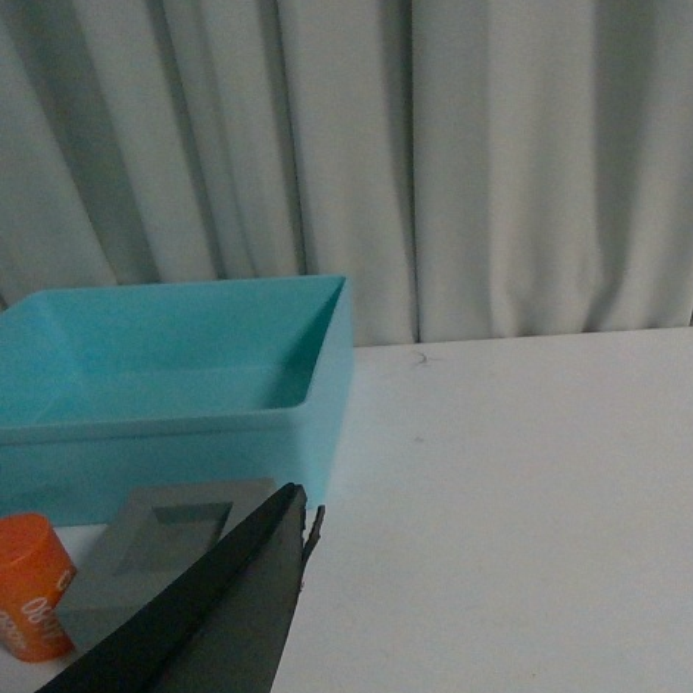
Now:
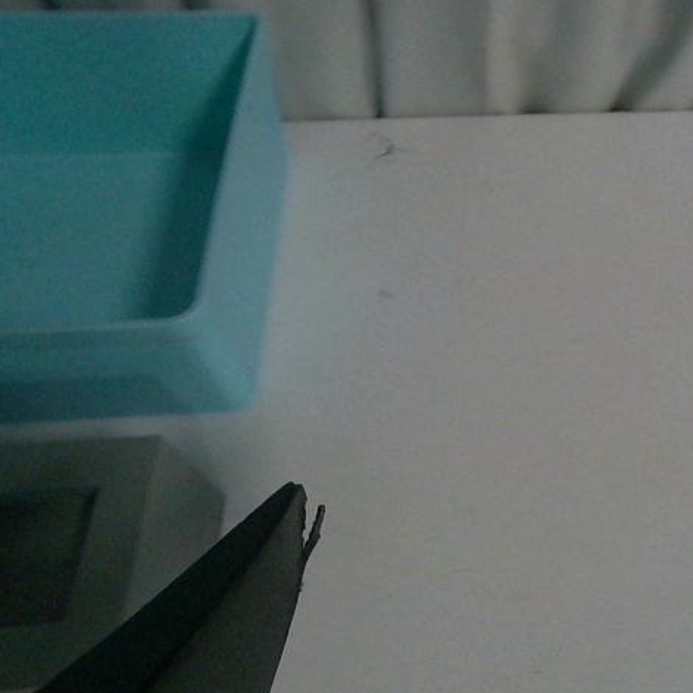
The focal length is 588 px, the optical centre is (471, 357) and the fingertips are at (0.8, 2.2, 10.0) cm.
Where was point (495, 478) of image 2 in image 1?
[500, 547]
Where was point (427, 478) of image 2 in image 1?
[447, 548]
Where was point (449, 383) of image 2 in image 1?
[465, 490]
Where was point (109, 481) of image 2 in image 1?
[239, 499]
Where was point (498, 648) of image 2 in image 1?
[502, 659]
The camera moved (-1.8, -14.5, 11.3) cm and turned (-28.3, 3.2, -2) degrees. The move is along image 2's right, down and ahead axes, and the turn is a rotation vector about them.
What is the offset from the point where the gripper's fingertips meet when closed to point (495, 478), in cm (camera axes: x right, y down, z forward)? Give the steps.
Same point in image 1: (500, 547)
Lens distortion: small
Corrected for the turn = (500, 547) rotated by (28.3, -3.2, 2) degrees = (465, 249)
Parallax in y = 249 - 478 = -229 px
Pixels from centre = 249 - 357 = -108 px
Depth = (focal length × move down - pixels from centre × move ahead) / parallax = (588 × (-14.5) - (-108) × 11.3) / (-229) = (-8526 - (-1220.4)) / (-229) = -7305.6 / (-229) = 31.9 cm
Right of the camera = (x - centre x) × depth / focal length = (495 - 471) × 31.9 / 588 = 1.3 cm
Down from the camera = (y - centre y) × depth / focal length = (478 - 357) × 31.9 / 588 = 6.6 cm
Offset = (right, down, depth) - fingertips = (1.3, 6.6, 31.9) - (0.8, 2.2, 10.0) = (0.5, 4.4, 21.9) cm
Between the fingers? no
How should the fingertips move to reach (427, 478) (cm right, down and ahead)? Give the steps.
Same point in image 1: (447, 548)
Lens distortion: small
Corrected for the turn = (447, 548) rotated by (28.3, -3.2, 2) degrees = (413, 249)
Parallax in y = 249 - 478 = -229 px
Pixels from centre = 249 - 357 = -108 px
Depth = (focal length × move down - pixels from centre × move ahead) / parallax = (588 × (-14.5) - (-108) × 11.3) / (-229) = (-8526 - (-1220.4)) / (-229) = -7305.6 / (-229) = 31.9 cm
Right of the camera = (x - centre x) × depth / focal length = (427 - 471) × 31.9 / 588 = -2.4 cm
Down from the camera = (y - centre y) × depth / focal length = (478 - 357) × 31.9 / 588 = 6.6 cm
Offset = (right, down, depth) - fingertips = (-2.4, 6.6, 31.9) - (0.8, 2.2, 10.0) = (-3.2, 4.4, 21.9) cm
Between the fingers? no
